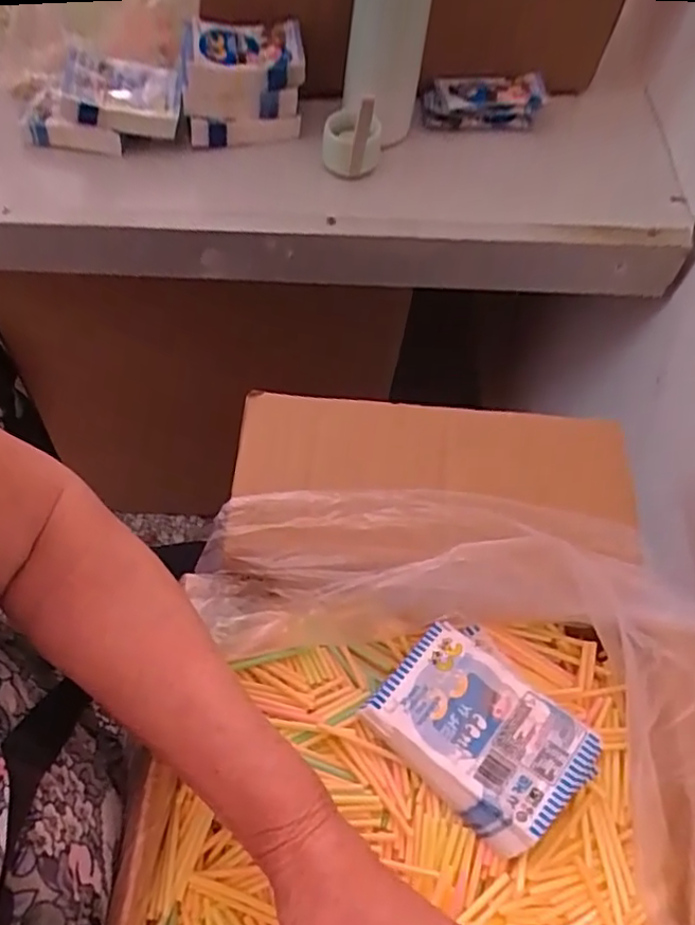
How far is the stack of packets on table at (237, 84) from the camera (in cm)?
56.3
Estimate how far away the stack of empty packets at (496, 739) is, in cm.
35.7
